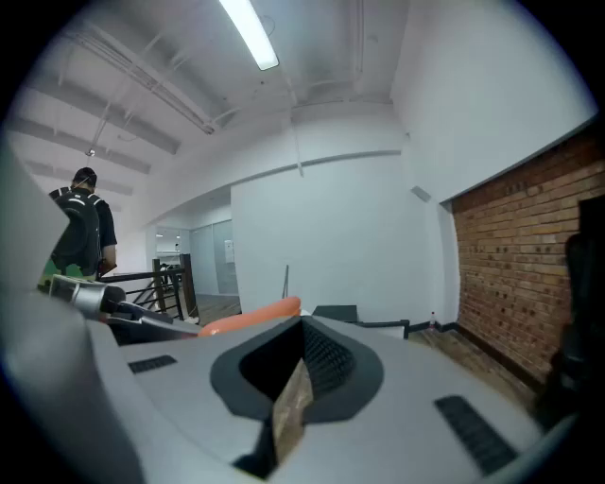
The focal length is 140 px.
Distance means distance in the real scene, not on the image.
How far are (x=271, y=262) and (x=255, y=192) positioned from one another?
92.4cm

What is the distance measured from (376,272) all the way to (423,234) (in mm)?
687

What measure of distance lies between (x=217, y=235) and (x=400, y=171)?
4.60 meters

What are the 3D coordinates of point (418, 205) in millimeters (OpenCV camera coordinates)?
(1280, -418, 1316)

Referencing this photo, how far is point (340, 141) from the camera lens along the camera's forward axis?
148.5 centimetres

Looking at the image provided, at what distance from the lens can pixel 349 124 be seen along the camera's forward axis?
1470 mm

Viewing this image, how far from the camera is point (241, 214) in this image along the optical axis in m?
1.77

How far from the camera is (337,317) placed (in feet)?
3.72

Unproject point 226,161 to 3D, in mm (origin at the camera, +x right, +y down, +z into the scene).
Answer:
(-1165, -1238, 1830)

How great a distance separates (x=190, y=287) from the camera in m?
2.08

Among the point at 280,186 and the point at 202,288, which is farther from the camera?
the point at 202,288

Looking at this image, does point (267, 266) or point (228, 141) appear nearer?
point (267, 266)

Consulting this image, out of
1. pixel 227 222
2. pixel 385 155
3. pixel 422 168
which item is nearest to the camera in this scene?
pixel 422 168

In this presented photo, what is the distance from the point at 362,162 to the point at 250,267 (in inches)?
73.15

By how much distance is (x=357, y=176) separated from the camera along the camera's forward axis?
147.7cm

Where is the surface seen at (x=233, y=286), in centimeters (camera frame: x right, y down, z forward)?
(-204.5, 127.5, 380.1)

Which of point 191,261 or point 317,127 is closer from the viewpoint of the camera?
point 317,127

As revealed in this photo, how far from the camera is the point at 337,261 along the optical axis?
1485 mm

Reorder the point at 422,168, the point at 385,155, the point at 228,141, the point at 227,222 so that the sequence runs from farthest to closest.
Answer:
the point at 227,222, the point at 228,141, the point at 385,155, the point at 422,168

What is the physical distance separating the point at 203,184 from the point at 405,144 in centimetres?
289.4

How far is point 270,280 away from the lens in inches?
64.46

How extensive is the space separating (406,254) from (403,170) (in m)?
0.97

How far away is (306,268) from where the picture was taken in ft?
5.09
